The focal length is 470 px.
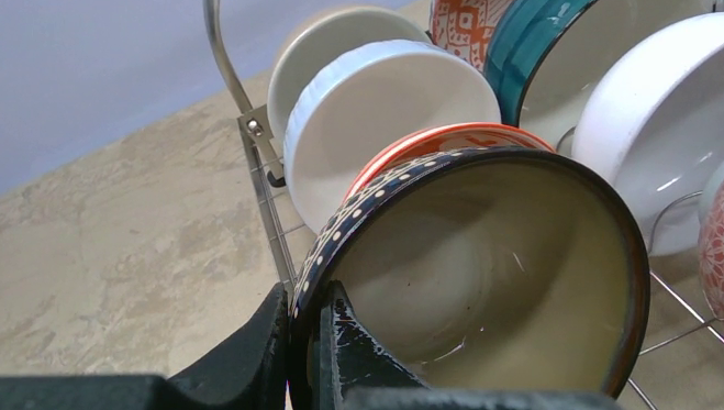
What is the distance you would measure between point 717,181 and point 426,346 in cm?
13.1

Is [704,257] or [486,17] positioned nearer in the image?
[704,257]

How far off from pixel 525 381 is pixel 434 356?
3.2 centimetres

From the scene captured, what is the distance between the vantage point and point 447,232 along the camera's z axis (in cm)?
16.6

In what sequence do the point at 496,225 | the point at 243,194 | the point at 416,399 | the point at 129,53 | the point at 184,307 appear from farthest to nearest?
the point at 129,53 > the point at 243,194 > the point at 184,307 > the point at 496,225 > the point at 416,399

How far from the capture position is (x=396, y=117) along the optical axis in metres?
0.235

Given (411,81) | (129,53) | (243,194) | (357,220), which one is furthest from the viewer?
(129,53)

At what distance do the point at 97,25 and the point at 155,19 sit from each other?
0.061 metres

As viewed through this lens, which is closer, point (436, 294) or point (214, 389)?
point (214, 389)

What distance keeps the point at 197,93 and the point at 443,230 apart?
19.49 inches

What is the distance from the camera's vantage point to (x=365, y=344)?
0.095 m

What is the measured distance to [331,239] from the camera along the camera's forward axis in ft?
0.407

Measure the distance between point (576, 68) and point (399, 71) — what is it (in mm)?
91

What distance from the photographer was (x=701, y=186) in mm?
203

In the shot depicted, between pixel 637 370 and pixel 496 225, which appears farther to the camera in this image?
pixel 637 370

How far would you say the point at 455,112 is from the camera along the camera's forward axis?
0.242m

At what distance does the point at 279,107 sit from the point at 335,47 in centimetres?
4.7

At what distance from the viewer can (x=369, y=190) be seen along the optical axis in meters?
0.127

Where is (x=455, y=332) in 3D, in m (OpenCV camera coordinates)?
(0.034, 0.047, 0.175)

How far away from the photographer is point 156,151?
0.503 meters

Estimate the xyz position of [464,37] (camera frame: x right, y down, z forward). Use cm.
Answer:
(5.6, -9.3, 26.7)

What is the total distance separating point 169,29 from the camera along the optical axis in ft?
1.727

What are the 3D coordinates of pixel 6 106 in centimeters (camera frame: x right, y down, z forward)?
(-40.1, -11.1, 50.7)
